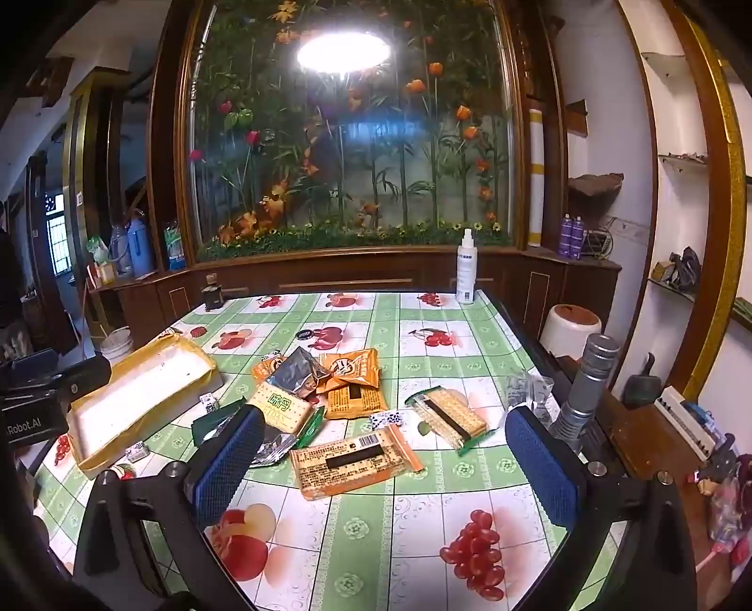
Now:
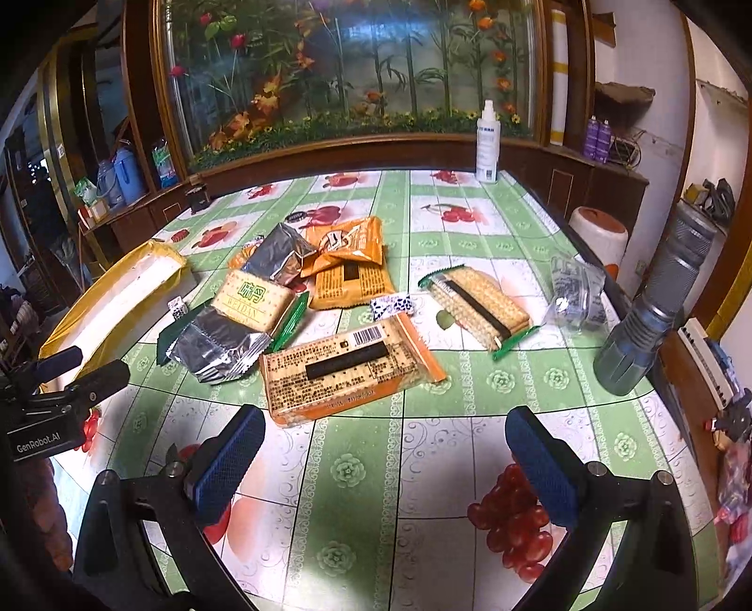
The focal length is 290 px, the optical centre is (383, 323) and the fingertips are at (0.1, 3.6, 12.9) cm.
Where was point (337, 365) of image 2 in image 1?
[348, 459]
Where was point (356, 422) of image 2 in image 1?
[361, 498]
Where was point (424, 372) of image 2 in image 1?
[408, 465]
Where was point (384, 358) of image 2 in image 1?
[380, 456]
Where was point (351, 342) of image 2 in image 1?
[357, 444]
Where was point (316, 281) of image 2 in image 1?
[328, 397]
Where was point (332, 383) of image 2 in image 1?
[345, 471]
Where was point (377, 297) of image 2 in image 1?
[375, 413]
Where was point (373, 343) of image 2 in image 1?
[373, 446]
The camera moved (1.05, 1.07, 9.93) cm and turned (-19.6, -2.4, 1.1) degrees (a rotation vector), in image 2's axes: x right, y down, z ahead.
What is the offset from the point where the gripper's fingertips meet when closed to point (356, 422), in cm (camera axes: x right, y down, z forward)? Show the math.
Same point in image 1: (361, 498)
Lens distortion: too large to triangulate
Estimated depth ≈ 18.8 cm
Right of the camera ≈ -1.8 cm
Down from the camera ≈ 6.7 cm
Offset = (right, down, depth) − fingertips = (-1.8, 6.7, 18.8) − (0.1, 3.6, 12.9) = (-1.9, 3.1, 5.9) cm
If I closed now, would that point be between the fingertips? no
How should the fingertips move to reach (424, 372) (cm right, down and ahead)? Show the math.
Same point in image 1: (408, 465)
Lens distortion: too large to triangulate
Estimated depth ≈ 19.7 cm
Right of the camera = (x − centre x) × depth ÷ focal length = (424 − 383) × 19.7 ÷ 290 = 2.8 cm
Down from the camera = (y − centre y) × depth ÷ focal length = (372 − 323) × 19.7 ÷ 290 = 3.3 cm
Offset = (right, down, depth) − fingertips = (2.8, 3.3, 19.7) − (0.1, 3.6, 12.9) = (2.7, -0.3, 6.8) cm
If I closed now, would that point be between the fingertips? no
